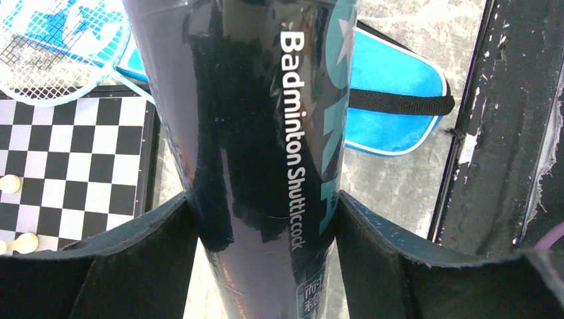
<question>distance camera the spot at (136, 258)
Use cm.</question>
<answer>The depth is 8.1 centimeters.</answer>
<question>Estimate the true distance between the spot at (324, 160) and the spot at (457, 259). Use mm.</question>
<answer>Looks like 49 millimeters.</answer>
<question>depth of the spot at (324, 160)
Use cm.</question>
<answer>The camera is 10.0 centimeters from the spot at (324, 160).</answer>
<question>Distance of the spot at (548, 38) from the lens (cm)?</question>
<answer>Close to 26.5 centimeters.</answer>
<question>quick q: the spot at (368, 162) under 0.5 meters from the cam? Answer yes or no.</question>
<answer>yes</answer>
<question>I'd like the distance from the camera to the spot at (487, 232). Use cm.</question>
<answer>Roughly 26.1 centimeters.</answer>
